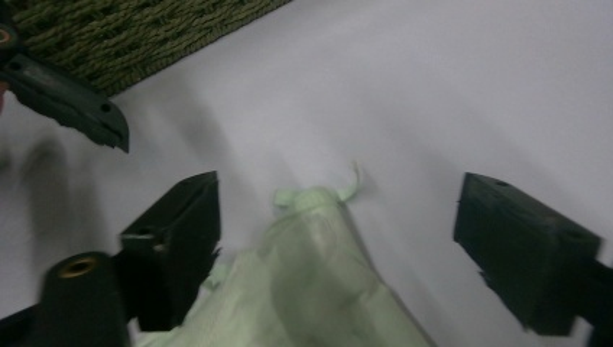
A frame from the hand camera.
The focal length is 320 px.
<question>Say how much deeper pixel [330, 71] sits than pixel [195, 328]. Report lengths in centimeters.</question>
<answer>6.2 centimetres.</answer>
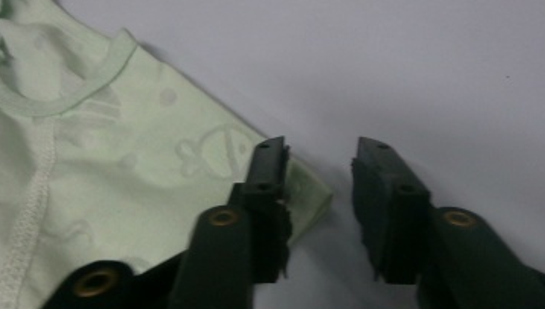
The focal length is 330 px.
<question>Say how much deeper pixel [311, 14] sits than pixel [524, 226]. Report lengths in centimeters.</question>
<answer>5.6 centimetres.</answer>
